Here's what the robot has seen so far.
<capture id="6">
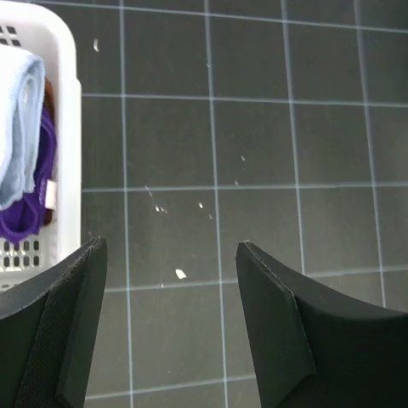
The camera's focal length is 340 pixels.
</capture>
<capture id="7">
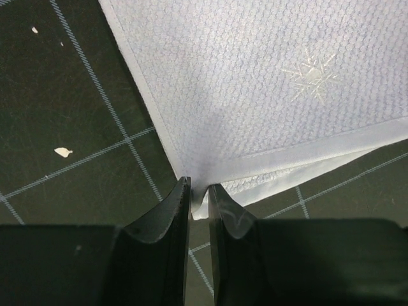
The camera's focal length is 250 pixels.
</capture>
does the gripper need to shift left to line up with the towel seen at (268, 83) Nope.
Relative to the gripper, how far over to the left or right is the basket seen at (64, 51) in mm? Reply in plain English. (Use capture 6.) The left/right gap between the gripper fingers and the basket seen at (64, 51) measures 87 millimeters to the left.
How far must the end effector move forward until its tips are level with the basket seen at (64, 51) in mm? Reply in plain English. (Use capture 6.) Along the tool axis, the basket seen at (64, 51) sits beyond the tool tip by 182 millimeters.
